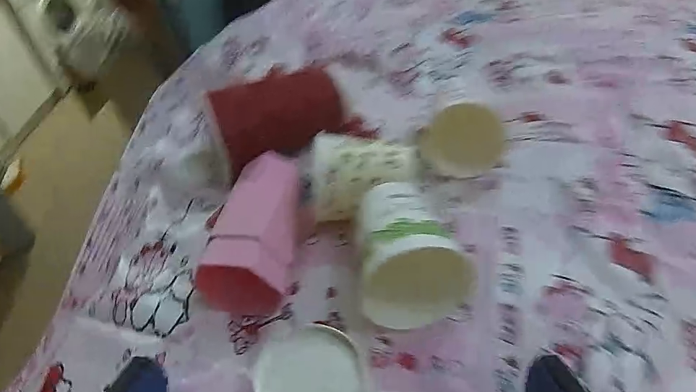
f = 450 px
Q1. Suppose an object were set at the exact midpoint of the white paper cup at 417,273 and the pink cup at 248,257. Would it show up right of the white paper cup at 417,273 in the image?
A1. No

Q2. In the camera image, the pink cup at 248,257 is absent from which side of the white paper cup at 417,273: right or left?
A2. Right

